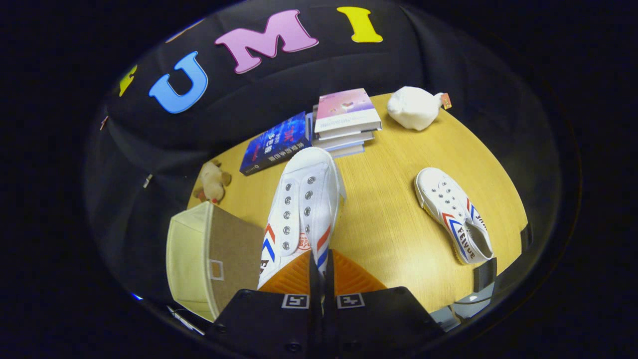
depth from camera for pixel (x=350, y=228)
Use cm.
31.3
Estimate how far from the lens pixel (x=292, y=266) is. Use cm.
10.9
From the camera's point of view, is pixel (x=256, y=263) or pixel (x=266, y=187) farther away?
pixel (x=266, y=187)
